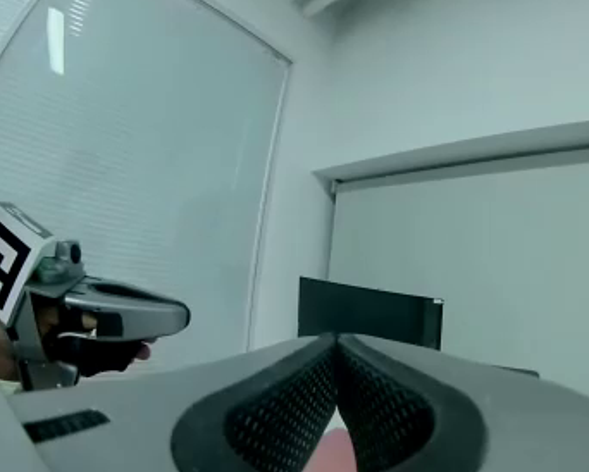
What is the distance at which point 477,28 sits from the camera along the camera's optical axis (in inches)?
32.58

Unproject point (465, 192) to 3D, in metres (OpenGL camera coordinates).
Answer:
(0.730, 0.177, -0.954)

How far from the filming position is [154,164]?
100.7cm

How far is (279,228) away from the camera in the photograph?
1.37m

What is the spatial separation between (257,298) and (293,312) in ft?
0.78

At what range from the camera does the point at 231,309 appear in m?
1.22

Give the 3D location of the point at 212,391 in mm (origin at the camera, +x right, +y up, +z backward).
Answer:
(-25, -45, -72)

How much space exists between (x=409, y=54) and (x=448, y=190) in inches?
31.33

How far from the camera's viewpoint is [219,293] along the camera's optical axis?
119.1cm

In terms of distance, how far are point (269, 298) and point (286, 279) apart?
0.449 feet

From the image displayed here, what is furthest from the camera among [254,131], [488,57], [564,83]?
[254,131]

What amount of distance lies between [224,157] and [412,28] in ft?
4.24

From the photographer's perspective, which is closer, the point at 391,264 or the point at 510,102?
the point at 510,102

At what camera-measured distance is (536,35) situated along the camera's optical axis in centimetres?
62.1

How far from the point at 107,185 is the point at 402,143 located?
1.24m

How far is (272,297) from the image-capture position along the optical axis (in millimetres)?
1334

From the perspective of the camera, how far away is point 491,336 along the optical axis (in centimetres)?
81.0

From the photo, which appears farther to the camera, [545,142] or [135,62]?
[135,62]

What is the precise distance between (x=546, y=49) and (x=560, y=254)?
0.85 meters

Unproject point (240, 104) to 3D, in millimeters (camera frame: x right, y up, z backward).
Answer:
(-295, 669, -1240)

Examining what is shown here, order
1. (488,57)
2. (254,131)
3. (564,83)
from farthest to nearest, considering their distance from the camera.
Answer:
1. (254,131)
2. (488,57)
3. (564,83)

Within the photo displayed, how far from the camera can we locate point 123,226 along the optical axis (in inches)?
37.04

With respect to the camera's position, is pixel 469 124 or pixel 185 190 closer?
pixel 469 124
